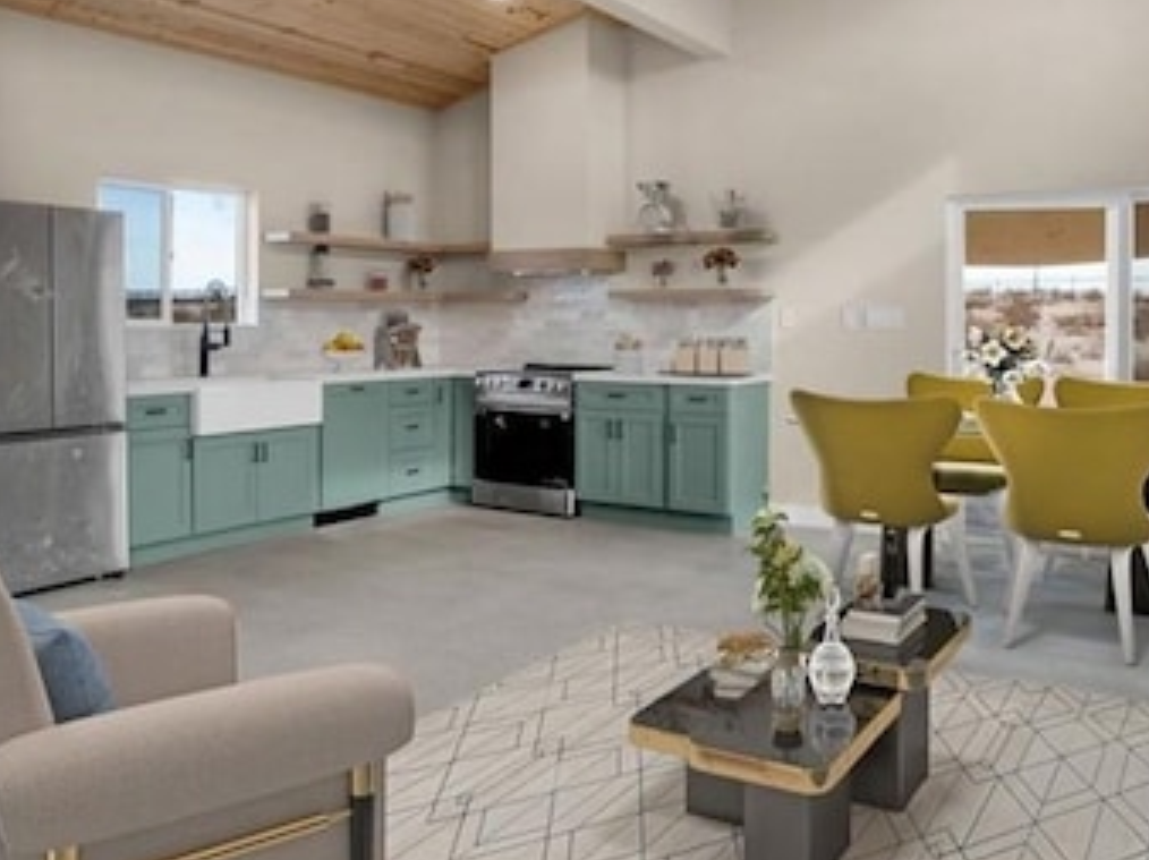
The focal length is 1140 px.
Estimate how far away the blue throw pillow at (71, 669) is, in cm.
172.8
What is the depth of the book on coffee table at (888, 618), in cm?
293.8
